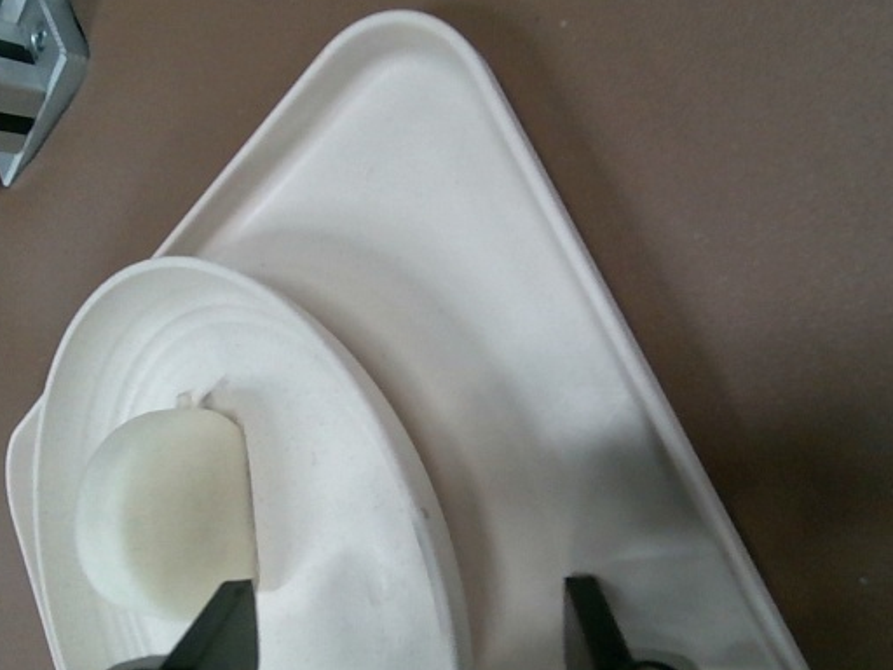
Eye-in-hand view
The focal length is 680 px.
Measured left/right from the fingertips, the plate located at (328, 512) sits 2.6 cm to the left.
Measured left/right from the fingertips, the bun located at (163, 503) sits 7.1 cm to the left.
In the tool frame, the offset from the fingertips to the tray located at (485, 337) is 1.8 cm to the right, 6.4 cm up and 0.6 cm forward.
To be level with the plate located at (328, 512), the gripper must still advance 4.0 cm.
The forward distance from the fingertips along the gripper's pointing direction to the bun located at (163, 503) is 2.9 cm.
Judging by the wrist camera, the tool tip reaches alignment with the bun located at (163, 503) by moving up.
